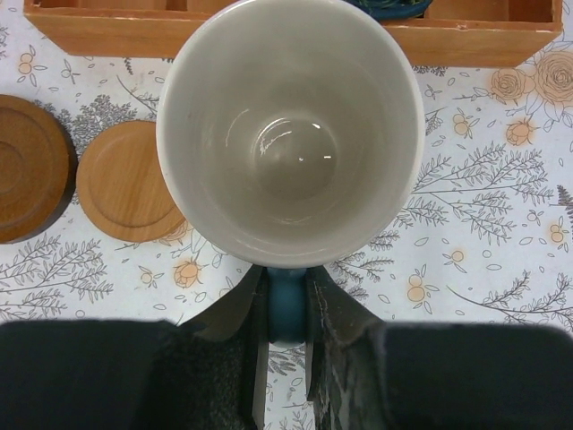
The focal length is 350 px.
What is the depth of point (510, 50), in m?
0.243
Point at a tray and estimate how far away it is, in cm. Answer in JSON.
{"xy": [470, 33], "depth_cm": 22.5}
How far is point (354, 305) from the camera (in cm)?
8.9
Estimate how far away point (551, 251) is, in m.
0.262
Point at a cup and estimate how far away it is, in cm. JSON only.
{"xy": [338, 91], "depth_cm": 12.9}
